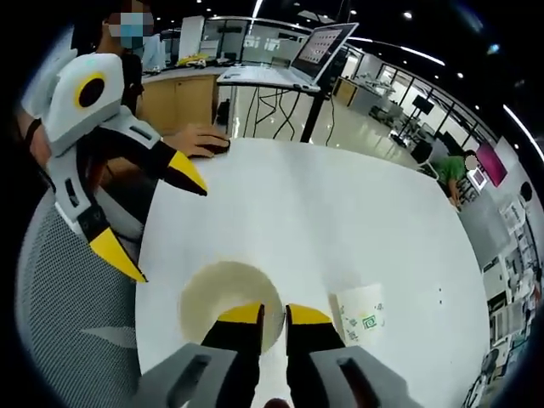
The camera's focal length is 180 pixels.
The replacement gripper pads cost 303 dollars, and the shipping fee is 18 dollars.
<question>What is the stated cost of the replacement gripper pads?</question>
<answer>The replacement gripper pads cost 303 dollars.</answer>
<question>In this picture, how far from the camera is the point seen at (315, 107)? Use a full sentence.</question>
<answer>From the viewpoint of this photo, the point seen at (315, 107) is 21.4 inches away.</answer>
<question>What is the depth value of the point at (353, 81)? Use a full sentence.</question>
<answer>From the viewpoint of this photo, the point at (353, 81) is 131.0 inches away.</answer>
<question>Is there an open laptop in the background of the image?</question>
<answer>Yes, there is.</answer>
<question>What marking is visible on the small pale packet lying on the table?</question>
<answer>The packet bears green printed markings.</answer>
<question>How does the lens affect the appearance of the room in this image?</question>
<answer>Strong fisheye distortion</answer>
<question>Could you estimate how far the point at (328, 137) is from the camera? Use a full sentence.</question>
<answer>In this image, the depth of the point at (328, 137) is roughly 84.2 inches.</answer>
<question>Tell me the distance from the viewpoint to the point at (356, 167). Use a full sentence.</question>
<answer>The point at (356, 167) appears at a camera distance of 18.2 inches.</answer>
